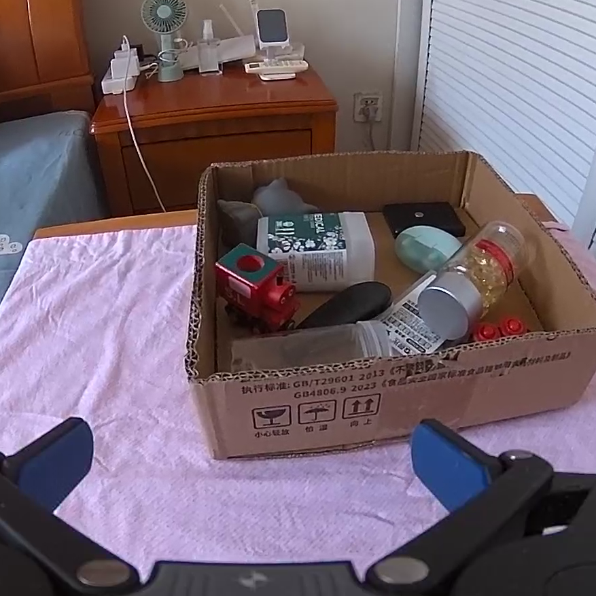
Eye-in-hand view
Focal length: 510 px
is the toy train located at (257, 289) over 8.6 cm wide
no

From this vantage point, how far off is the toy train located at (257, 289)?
The toy train located at (257, 289) has a depth from the camera of 313 mm.

